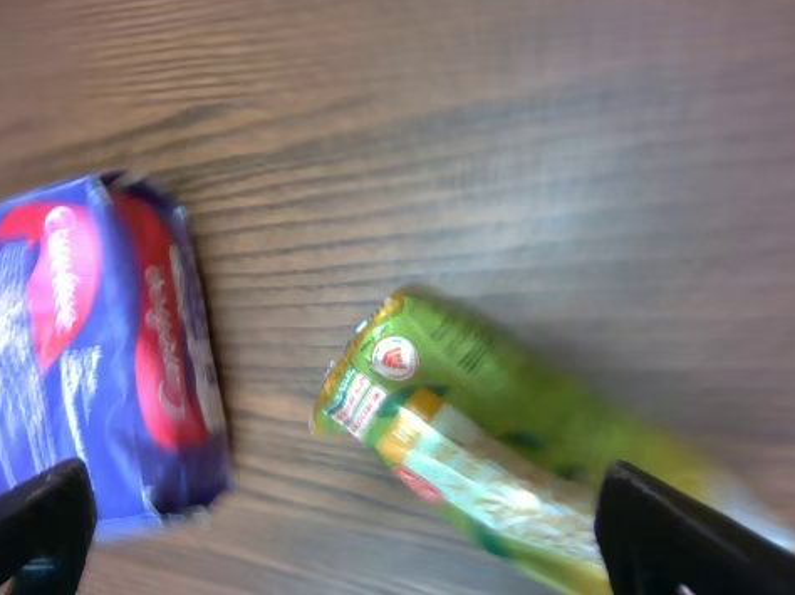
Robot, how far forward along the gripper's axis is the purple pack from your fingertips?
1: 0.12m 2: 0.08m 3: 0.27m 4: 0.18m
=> 2
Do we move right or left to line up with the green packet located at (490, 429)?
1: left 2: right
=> 2
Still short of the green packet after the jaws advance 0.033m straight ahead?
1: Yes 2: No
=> 1
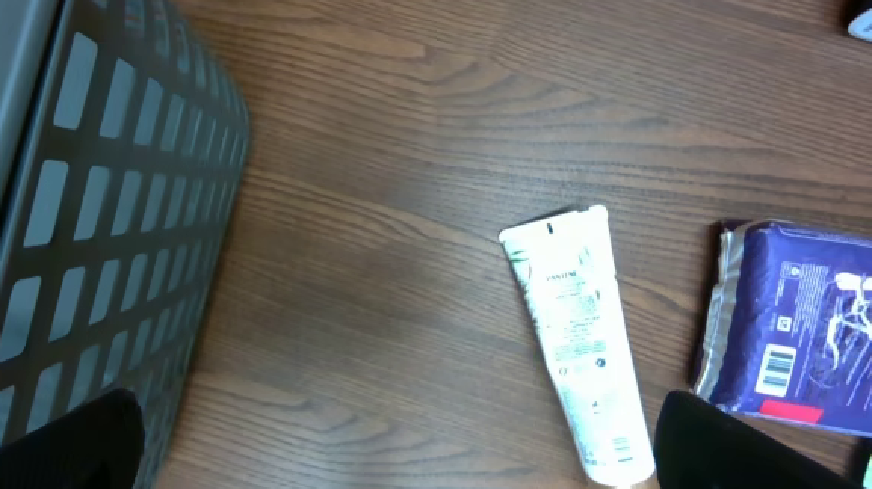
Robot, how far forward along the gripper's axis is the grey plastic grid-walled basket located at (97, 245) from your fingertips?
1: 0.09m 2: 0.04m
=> 1
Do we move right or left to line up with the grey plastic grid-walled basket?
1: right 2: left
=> 2
